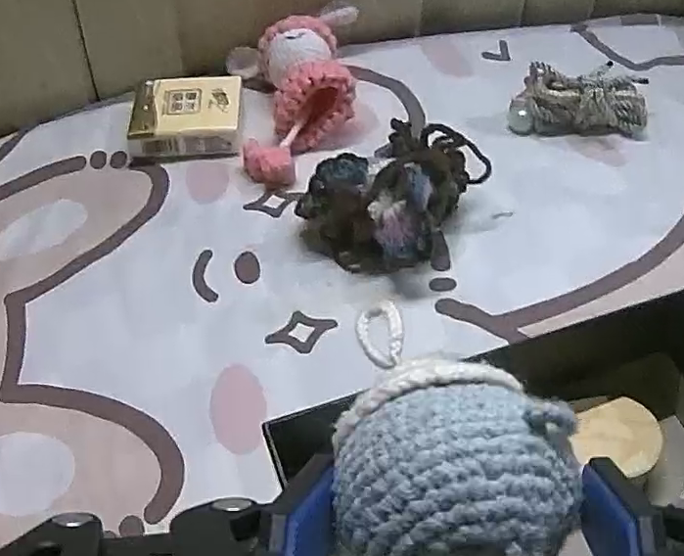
point column 40, row 551 observed depth = 9.0 cm
point column 357, row 446 observed depth = 13.1 cm
point column 125, row 531 observed depth = 29.4 cm
